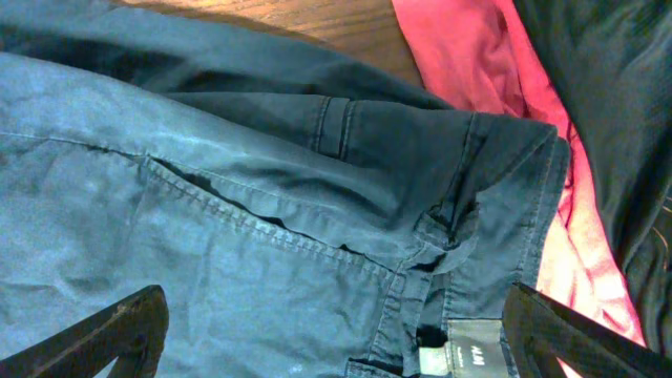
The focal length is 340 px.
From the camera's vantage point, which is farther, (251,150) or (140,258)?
(140,258)

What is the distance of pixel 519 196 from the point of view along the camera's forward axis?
6.91 inches

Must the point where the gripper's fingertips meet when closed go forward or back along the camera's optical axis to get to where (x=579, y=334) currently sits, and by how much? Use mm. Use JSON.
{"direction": "back", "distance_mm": 30}

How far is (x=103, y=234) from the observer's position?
21.6cm

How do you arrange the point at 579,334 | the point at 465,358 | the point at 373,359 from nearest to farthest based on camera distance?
the point at 579,334 → the point at 465,358 → the point at 373,359

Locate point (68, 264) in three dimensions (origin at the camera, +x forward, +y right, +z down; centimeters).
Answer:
(21.7, -17.0, 4.9)

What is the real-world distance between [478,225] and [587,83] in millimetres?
92

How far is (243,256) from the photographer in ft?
0.683

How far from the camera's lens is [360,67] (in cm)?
19.7

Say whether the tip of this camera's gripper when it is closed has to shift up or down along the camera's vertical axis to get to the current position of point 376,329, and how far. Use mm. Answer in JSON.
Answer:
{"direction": "down", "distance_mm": 50}

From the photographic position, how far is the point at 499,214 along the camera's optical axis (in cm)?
17.8

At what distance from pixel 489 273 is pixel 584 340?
5.07 inches

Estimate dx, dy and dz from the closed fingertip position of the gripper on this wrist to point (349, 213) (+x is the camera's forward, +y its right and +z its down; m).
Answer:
(0.093, 0.009, -0.020)

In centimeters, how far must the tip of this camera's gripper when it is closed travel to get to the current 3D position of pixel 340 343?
12.9

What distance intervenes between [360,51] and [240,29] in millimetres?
73

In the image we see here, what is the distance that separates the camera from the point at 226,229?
0.682 ft

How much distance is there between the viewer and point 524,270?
0.182 m

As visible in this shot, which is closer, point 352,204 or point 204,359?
point 352,204

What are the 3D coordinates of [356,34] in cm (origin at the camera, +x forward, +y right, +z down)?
(20.5, 1.4, -9.3)

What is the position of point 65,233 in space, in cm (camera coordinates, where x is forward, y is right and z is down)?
(21.6, -17.1, 3.0)

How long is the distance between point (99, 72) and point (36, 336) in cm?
18.1

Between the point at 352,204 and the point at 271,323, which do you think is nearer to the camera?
the point at 352,204

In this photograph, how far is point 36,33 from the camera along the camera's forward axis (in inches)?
8.37

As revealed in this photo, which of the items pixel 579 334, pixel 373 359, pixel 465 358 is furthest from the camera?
pixel 373 359

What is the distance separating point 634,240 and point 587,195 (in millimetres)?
33

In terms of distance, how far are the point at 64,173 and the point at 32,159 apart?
0.081 ft

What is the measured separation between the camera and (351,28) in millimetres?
205
